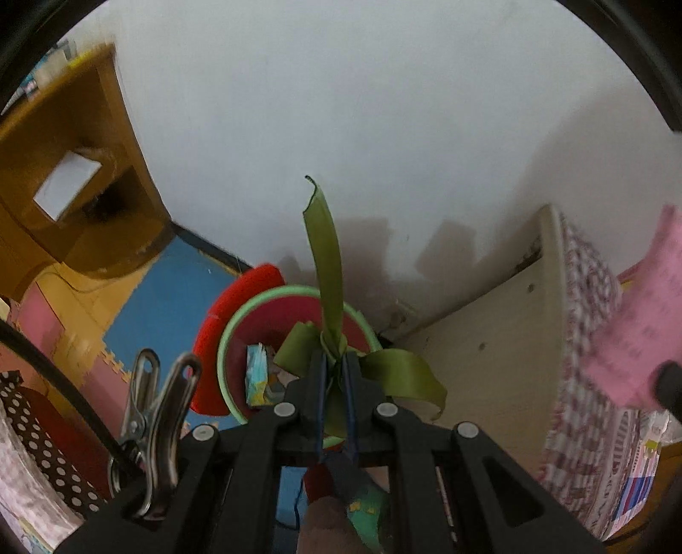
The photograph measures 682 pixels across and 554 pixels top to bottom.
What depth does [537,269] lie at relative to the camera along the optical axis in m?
0.260

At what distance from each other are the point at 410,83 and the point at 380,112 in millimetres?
54

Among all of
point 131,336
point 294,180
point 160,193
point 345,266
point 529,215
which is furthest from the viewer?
point 131,336

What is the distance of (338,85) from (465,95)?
141 millimetres

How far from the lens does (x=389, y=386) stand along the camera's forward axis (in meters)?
0.122

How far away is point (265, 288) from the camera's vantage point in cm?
41.9

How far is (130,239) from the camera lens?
753 mm

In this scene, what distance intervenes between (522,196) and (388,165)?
0.176 metres

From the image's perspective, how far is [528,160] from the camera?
19.4 cm

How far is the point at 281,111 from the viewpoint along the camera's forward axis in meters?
0.292

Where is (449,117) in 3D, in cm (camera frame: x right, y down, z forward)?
(12.5, -18.2, 20.8)

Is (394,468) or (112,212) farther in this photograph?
(112,212)

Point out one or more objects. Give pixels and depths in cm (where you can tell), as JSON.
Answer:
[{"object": "red bin", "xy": [294, 328]}, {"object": "green ribbon", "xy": [326, 273], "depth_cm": 11.3}]

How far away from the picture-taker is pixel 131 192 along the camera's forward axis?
26.37 inches

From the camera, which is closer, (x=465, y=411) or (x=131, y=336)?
(x=465, y=411)

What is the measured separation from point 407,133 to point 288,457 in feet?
1.024

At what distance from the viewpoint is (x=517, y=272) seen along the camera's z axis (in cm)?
33.0

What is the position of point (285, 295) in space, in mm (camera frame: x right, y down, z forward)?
(-69, 5, 405)
